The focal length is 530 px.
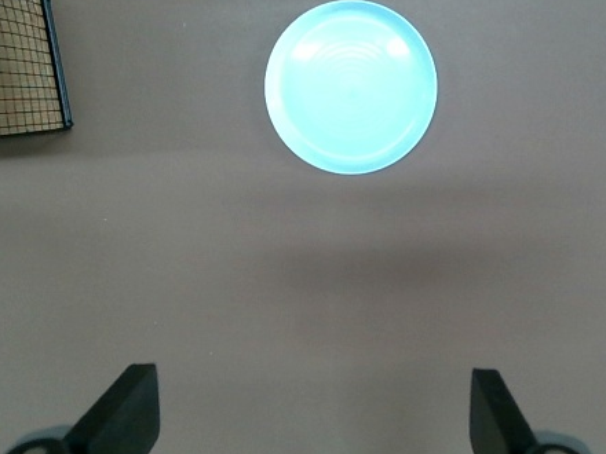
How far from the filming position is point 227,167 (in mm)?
618

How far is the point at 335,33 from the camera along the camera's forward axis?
22.04 inches

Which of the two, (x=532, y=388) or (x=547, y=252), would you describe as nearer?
(x=547, y=252)

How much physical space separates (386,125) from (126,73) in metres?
0.297

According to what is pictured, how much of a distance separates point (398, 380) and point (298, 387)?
0.124m

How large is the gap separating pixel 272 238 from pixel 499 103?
299 millimetres

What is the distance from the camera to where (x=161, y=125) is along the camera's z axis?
0.616m

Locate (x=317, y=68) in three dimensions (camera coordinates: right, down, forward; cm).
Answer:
(1.6, -17.4, 57.3)

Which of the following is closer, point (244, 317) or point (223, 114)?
point (223, 114)

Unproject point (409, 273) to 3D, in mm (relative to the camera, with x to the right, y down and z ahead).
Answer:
(125, 53, 619)

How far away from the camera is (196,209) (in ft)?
2.083

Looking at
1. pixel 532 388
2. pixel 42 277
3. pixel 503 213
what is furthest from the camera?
pixel 42 277

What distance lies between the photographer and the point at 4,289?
0.693m

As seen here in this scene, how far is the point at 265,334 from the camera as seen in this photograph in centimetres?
66.3

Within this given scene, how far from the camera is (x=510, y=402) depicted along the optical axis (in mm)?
127

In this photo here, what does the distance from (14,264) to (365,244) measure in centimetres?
42.7

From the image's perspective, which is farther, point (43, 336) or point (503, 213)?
point (43, 336)

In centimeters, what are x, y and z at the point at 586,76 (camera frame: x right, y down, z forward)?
(30.5, -16.2, 53.7)

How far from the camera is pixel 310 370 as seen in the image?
666mm

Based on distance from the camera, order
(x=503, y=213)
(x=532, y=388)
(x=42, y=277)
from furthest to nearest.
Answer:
(x=42, y=277), (x=532, y=388), (x=503, y=213)

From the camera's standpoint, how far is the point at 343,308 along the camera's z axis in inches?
25.24

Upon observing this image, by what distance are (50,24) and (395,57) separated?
1.252ft

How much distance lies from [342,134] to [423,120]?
0.091 meters
